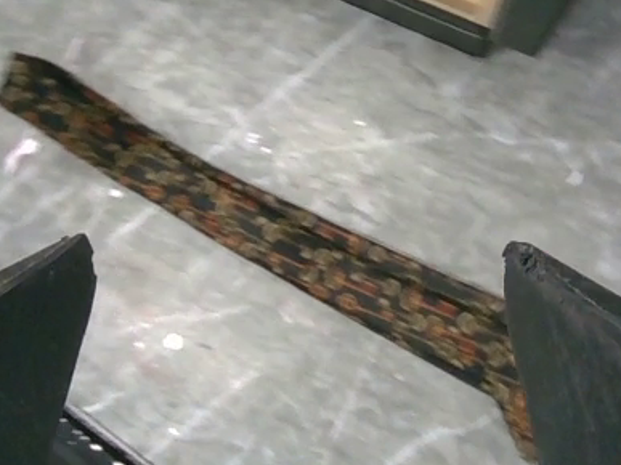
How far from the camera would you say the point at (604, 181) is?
384 millimeters
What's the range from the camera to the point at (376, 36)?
423 millimeters
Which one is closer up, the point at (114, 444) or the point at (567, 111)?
the point at (567, 111)
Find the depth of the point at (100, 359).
468 millimeters
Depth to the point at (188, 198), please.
446 millimeters
